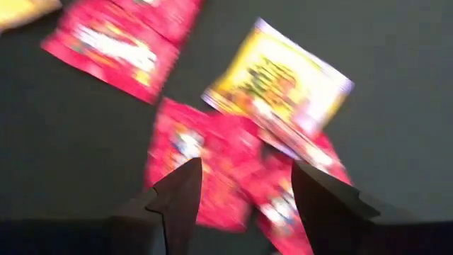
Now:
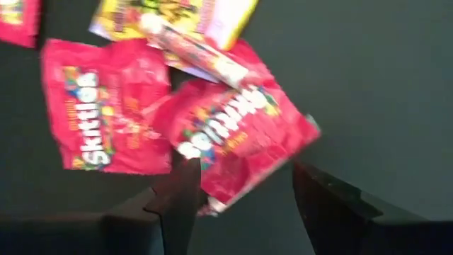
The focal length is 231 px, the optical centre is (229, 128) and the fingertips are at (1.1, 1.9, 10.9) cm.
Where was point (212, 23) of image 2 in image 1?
[304, 116]
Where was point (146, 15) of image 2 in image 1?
[258, 101]
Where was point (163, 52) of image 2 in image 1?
[261, 130]
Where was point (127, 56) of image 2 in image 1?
[231, 127]
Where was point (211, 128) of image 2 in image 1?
[291, 197]
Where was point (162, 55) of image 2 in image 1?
[259, 131]
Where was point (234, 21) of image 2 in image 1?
[320, 118]
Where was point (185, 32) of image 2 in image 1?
[284, 119]
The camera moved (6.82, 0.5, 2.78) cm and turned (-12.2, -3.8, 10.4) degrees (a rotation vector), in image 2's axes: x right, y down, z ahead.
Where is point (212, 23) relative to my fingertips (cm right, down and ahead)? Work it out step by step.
Match in image 1: (304, 116)
Lens distortion: small
With the camera's turn undone = (304, 116) rotated by (12.2, 3.8, -10.4) degrees = (317, 49)
Disparity in x = 317 - 212 = 105 px
Pixels from centre = 317 - 229 = 88 px
Depth = (focal length · move right - pixels from centre · move ahead) / disparity = (231 · 6.82 - 88 · 2.78) / 105 = (1575.42 - 244.64) / 105 = 1330.78 / 105 = 12.7 cm
Right of the camera = (x - centre x) · depth / focal length = (212 - 229) · 12.7 / 231 = -0.9 cm
Down from the camera = (y - centre y) · depth / focal length = (23 - 128) · 12.7 / 231 = -5.8 cm
Offset = (right, down, depth) - fingertips = (-0.9, -5.8, 12.7) - (1.1, 1.9, 10.9) = (-2.0, -7.7, 1.8) cm
Between the fingers? no
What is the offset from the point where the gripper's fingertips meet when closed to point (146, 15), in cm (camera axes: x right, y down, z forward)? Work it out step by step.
Match in image 1: (258, 101)
Lens distortion: small
With the camera's turn undone = (258, 101) rotated by (12.2, 3.8, -10.4) degrees = (265, 42)
Disparity in x = 265 - 146 = 119 px
Pixels from centre = 265 - 229 = 36 px
Depth = (focal length · move right - pixels from centre · move ahead) / disparity = (231 · 6.82 - 36 · 2.78) / 119 = (1575.42 - 100.08) / 119 = 1475.34 / 119 = 12.4 cm
Right of the camera = (x - centre x) · depth / focal length = (146 - 229) · 12.4 / 231 = -4.5 cm
Down from the camera = (y - centre y) · depth / focal length = (15 - 128) · 12.4 / 231 = -6.1 cm
Offset = (right, down, depth) - fingertips = (-4.5, -6.1, 12.4) - (1.1, 1.9, 10.9) = (-5.6, -8.0, 1.5) cm
Between the fingers? no
